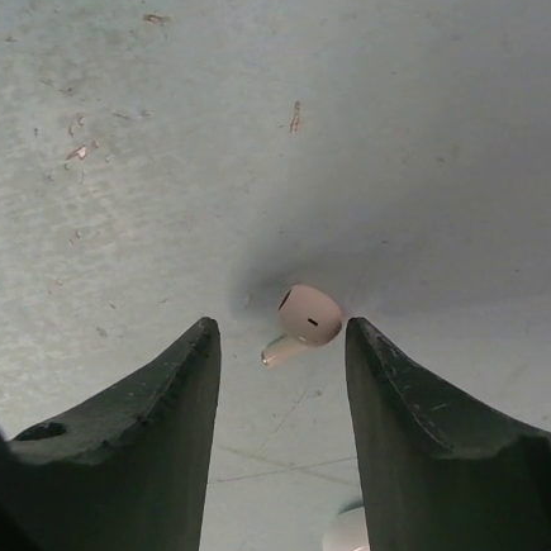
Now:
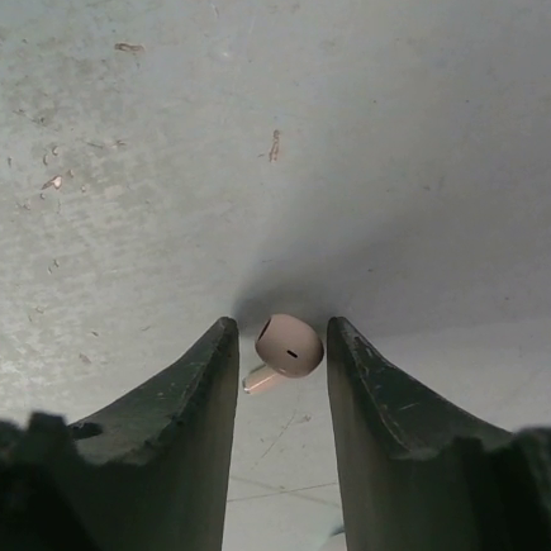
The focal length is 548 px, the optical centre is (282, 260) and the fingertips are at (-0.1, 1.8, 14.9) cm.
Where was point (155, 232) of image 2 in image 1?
[175, 203]
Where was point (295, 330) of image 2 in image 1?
[315, 299]
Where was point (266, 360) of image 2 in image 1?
[287, 329]
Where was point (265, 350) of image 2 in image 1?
[286, 318]
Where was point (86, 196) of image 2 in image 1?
[110, 167]
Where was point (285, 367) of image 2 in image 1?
[305, 336]
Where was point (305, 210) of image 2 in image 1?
[324, 181]
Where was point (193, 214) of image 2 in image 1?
[214, 185]
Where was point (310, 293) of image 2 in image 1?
[327, 264]
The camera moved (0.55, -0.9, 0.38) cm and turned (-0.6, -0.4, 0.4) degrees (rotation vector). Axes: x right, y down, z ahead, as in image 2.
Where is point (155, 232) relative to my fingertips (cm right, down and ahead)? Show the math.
In image 1: (175, 203)
Lens distortion: small
With the camera's turn undone = (175, 203) rotated by (0.6, 0.4, -0.4) degrees = (178, 198)
Disparity in y = 198 - 232 = -34 px
Pixels from centre = 198 - 260 = -62 px
Depth = (focal length * move down - pixels from centre * move ahead) / disparity = (548 * (-0.9) - (-62) * 0.38) / (-34) = (-493.2 - (-23.56)) / (-34) = -469.64 / (-34) = 13.8 cm
Right of the camera = (x - centre x) * depth / focal length = (155 - 282) * 13.8 / 548 = -3.2 cm
Down from the camera = (y - centre y) * depth / focal length = (232 - 260) * 13.8 / 548 = -0.7 cm
From the fingertips = (right, down, depth) - fingertips = (-3.2, -0.7, 13.8) - (-0.1, 1.8, 14.9) = (-3.1, -2.5, -1.1) cm
Between the fingers? no
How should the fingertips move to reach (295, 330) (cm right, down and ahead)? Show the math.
In image 1: (315, 299)
Lens distortion: small
With the camera's turn undone = (315, 299) rotated by (0.6, 0.4, -0.4) degrees = (319, 293)
Disparity in y = 293 - 330 = -37 px
Pixels from centre = 293 - 260 = 33 px
Depth = (focal length * move down - pixels from centre * move ahead) / disparity = (548 * (-0.9) - 33 * 0.38) / (-37) = (-493.2 - 12.54) / (-37) = -505.74 / (-37) = 13.7 cm
Right of the camera = (x - centre x) * depth / focal length = (295 - 282) * 13.7 / 548 = 0.3 cm
Down from the camera = (y - centre y) * depth / focal length = (330 - 260) * 13.7 / 548 = 1.8 cm
From the fingertips = (right, down, depth) - fingertips = (0.3, 1.8, 13.7) - (-0.1, 1.8, 14.9) = (0.4, 0.0, -1.2) cm
Between the fingers? yes
